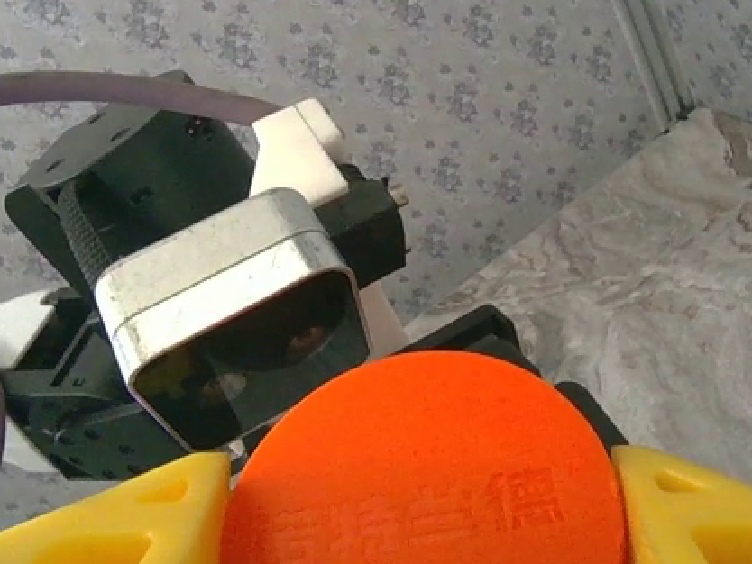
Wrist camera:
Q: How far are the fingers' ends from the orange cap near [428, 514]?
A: I'd put it at 1.7 centimeters.
